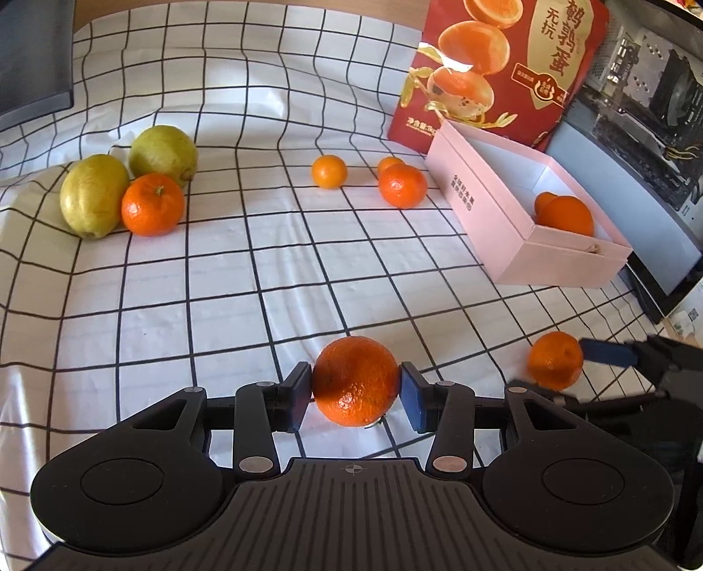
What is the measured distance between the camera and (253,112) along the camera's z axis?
0.299 metres

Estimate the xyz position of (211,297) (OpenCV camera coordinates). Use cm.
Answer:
(-8.9, 0.5, 19.6)

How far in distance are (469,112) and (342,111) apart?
0.160 metres

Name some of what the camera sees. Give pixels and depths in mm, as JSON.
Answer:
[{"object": "checked cloth", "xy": [246, 281], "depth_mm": 210}]

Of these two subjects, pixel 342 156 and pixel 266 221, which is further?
pixel 342 156

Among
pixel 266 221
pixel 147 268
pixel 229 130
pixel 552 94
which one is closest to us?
pixel 147 268

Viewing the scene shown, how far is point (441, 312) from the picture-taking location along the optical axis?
232 mm

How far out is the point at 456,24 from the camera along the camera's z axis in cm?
27.6

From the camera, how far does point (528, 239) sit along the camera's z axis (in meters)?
0.229

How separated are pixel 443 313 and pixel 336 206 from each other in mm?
132

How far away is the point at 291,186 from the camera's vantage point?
292 mm

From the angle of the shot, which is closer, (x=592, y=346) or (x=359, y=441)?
(x=359, y=441)

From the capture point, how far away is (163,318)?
177mm

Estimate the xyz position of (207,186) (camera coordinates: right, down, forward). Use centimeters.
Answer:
(-13.0, -9.3, 26.6)

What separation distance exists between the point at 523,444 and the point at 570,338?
0.179 m

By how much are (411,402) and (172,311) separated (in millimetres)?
151

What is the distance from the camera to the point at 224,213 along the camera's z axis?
0.248 metres

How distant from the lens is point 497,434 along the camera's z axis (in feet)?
0.565
